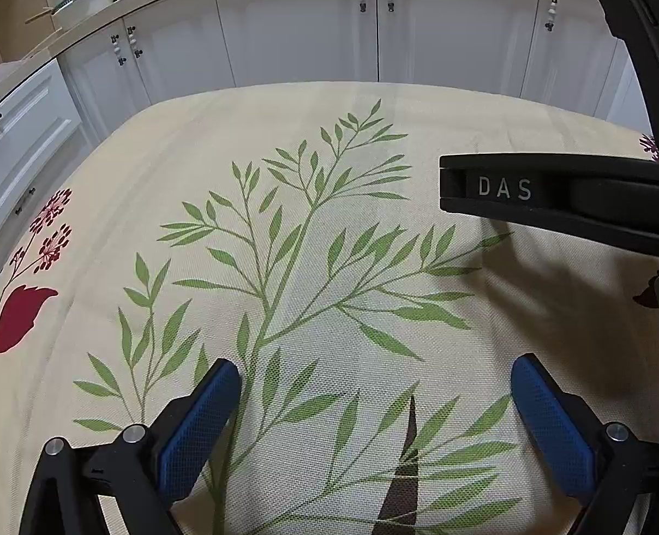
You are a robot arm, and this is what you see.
[INFO] measured depth of the cream cloth at <313, 149>: 0.19 m.
[INFO] the point at <130, 412>-the point at <369, 227> closer to camera: The point at <130, 412>.
[INFO] the point at <509, 348> observed depth: 0.11 m.
[INFO] the point at <574, 212> vs the point at <474, 424> nearer camera: The point at <574, 212>.
[INFO] straight-line distance the point at <130, 412> to the cream cloth at <313, 149>: 0.17 m.
[INFO] the point at <363, 60> depth estimate: 0.79 m.
[INFO] camera range to the point at <161, 51>: 0.78 m.
